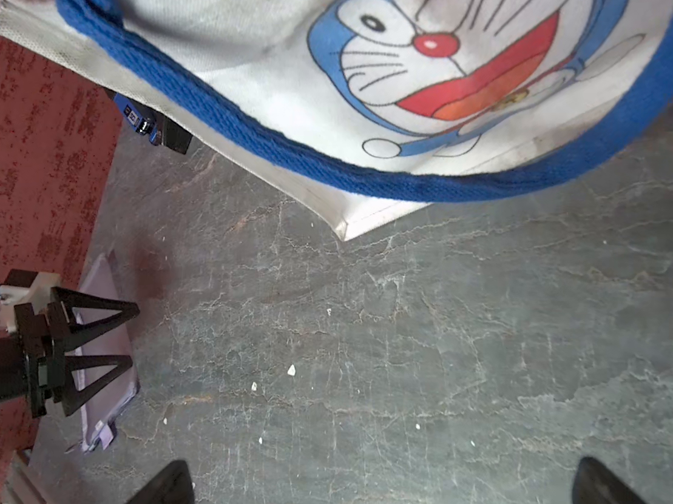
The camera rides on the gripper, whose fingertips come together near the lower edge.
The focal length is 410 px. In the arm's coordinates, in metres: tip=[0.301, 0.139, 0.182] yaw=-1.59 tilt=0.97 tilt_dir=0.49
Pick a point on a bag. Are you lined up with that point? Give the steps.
Bag: pixel (407, 54)
Going straight down, the gripper lands at: (554, 444)
Offset right in the image ~ -0.003 m
Offset up in the image ~ 0.141 m
Image right, in the arm's axes = (cos(yaw), sin(yaw)) = (cos(-1.59), sin(-1.59)) = (-0.019, -1.000)
Image up, in the arm's axes = (-sin(yaw), cos(yaw)) = (1.000, -0.019)
Move = offset right * image right + offset up * image up = -0.003 * (-0.019, -1.000) + 0.141 * (1.000, -0.019) = (0.141, 0.000) m
New position = tip + move = (0.301, 0.139) + (0.141, 0.000) = (0.442, 0.139) m
Length of the move = sqrt(0.141**2 + 0.000**2) = 0.141 m
Lined up (within 0.02 m)? 0.141 >= 0.02, so no
